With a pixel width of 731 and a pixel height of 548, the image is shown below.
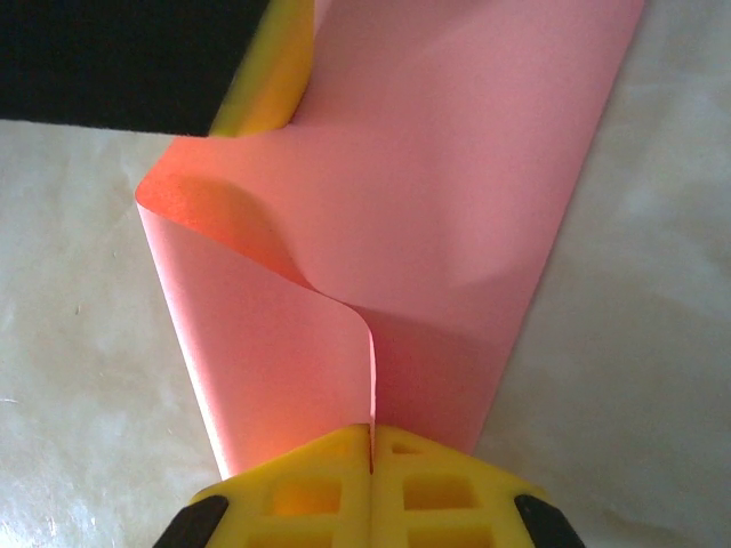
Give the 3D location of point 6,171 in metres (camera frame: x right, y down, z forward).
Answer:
(-0.121, -0.036, 0.149)

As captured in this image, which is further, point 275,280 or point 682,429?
point 275,280

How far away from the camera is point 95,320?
0.423 feet

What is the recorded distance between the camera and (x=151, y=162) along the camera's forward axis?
126 millimetres

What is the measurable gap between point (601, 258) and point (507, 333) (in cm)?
2.2

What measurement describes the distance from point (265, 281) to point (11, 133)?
11.6 cm

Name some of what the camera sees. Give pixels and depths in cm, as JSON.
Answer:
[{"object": "sheet", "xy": [457, 193], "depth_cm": 9.3}]

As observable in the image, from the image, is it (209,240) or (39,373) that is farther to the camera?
(39,373)

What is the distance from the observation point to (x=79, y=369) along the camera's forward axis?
0.130 m

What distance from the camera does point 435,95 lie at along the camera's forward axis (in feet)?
0.316

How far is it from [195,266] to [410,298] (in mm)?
57

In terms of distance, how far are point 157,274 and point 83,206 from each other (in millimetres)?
37

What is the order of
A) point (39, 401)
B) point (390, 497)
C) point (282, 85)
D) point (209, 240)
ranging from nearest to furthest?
point (390, 497) → point (282, 85) → point (209, 240) → point (39, 401)

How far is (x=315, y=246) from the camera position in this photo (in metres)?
0.104

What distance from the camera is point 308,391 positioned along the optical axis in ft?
0.333

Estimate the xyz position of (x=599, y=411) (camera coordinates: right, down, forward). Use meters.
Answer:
(0.043, 0.024, 0.082)

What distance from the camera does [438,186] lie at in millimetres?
95

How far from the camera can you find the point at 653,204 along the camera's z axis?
0.266ft
